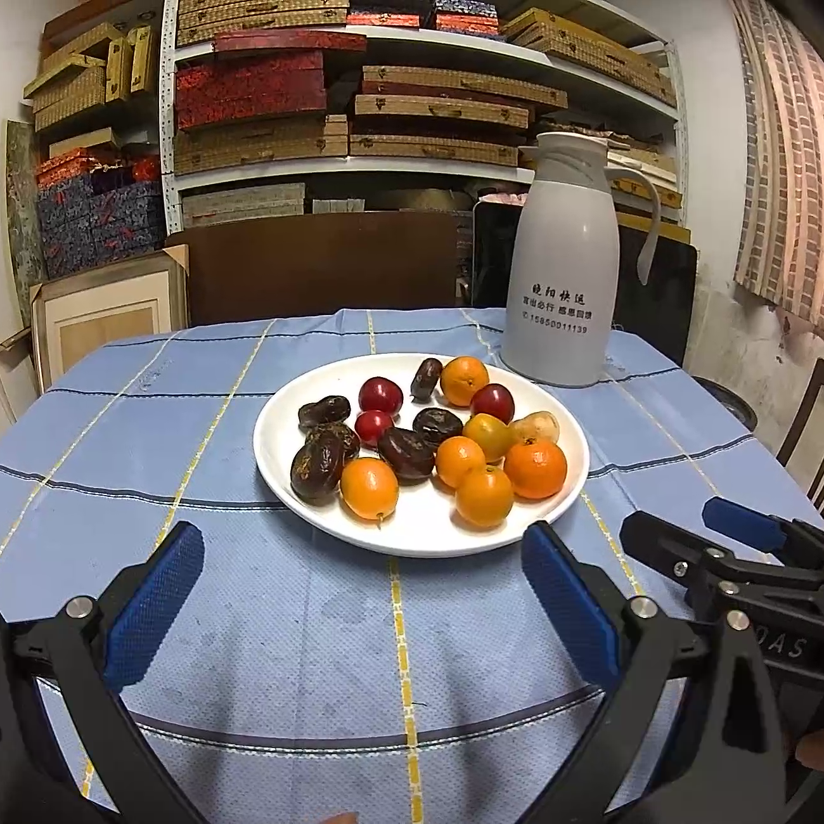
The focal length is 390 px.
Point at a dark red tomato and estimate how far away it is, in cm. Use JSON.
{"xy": [383, 396], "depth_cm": 32.6}
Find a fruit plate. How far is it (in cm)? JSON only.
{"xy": [421, 527], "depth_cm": 23.9}
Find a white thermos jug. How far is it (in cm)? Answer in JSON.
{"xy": [562, 287], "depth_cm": 36.4}
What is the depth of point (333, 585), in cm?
21.1
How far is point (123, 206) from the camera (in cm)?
100.0
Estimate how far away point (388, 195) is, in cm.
108.6
